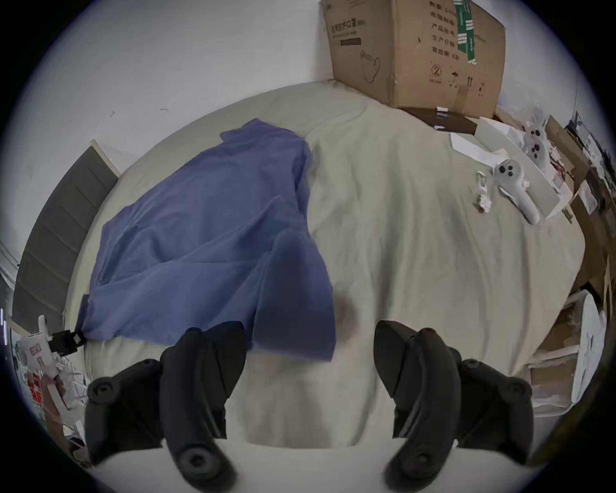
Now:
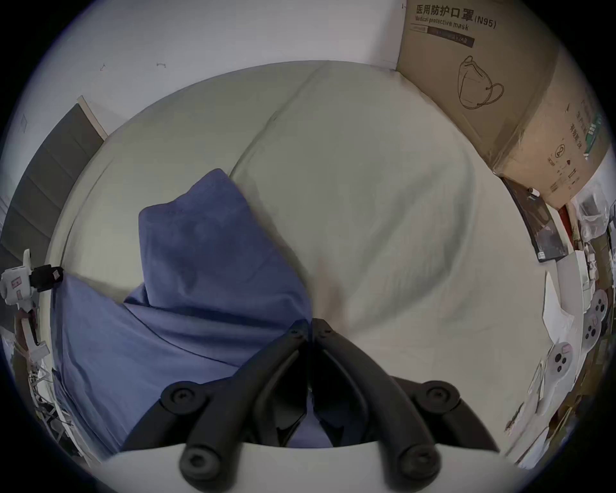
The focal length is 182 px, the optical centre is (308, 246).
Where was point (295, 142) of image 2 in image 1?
[271, 123]
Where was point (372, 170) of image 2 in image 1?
[305, 121]
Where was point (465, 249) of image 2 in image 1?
[355, 129]
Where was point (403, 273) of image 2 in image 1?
[319, 139]
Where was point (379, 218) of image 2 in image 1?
[308, 131]
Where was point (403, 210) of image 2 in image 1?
[319, 127]
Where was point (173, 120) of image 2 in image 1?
[194, 138]
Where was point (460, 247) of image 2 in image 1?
[351, 129]
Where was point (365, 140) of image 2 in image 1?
[303, 115]
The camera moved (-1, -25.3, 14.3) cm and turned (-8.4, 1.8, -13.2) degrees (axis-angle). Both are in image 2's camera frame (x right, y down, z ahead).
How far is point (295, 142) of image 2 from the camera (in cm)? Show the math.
Same point in image 1: (271, 123)
Lens distortion: too large to triangulate
Depth by eye ≈ 19.0 cm
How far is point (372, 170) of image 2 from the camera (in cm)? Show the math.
Same point in image 1: (305, 121)
Lens distortion: too large to triangulate
Depth by eye ≈ 16.9 cm
